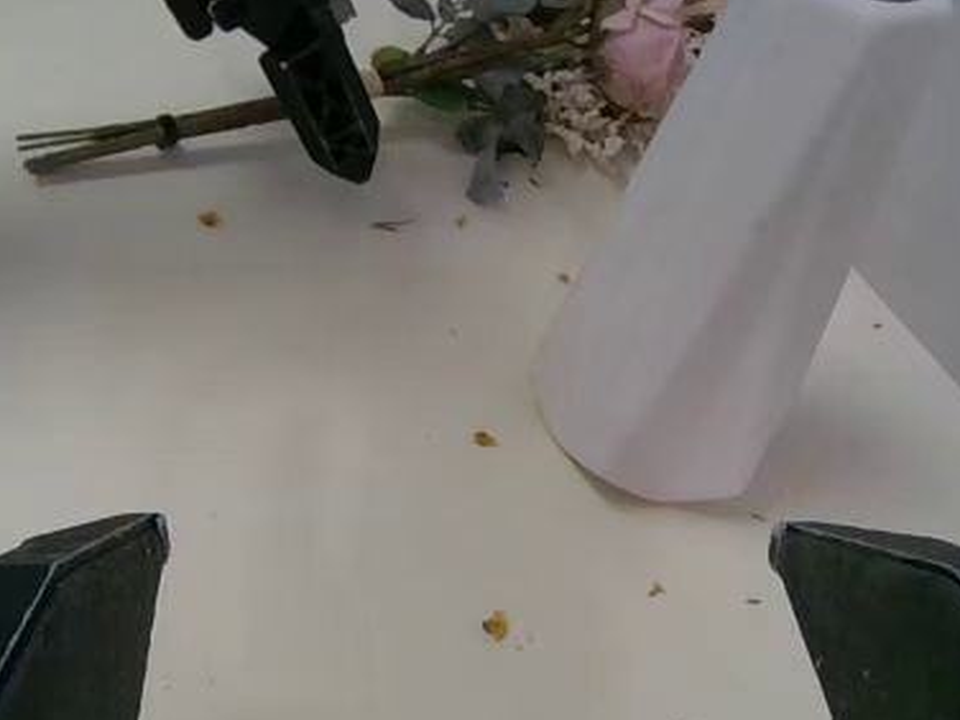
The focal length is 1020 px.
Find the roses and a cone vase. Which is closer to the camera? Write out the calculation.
Roses: at (578, 19), depth ≈ 41.1 cm
Cone vase: at (734, 243), depth ≈ 24.6 cm
Compare the depths: 24.6 < 41.1
Answer: cone vase
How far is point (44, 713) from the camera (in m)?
0.070
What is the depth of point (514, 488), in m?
0.305
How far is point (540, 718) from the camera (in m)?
0.256
